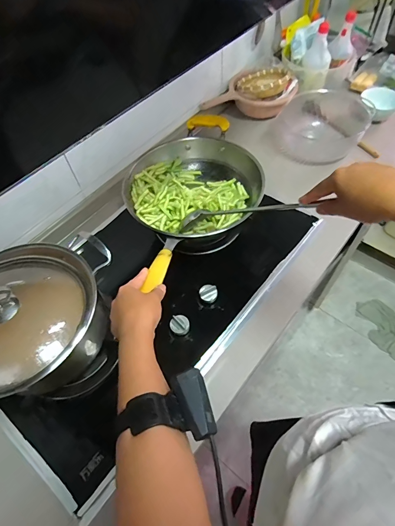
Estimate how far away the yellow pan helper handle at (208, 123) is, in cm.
80.1
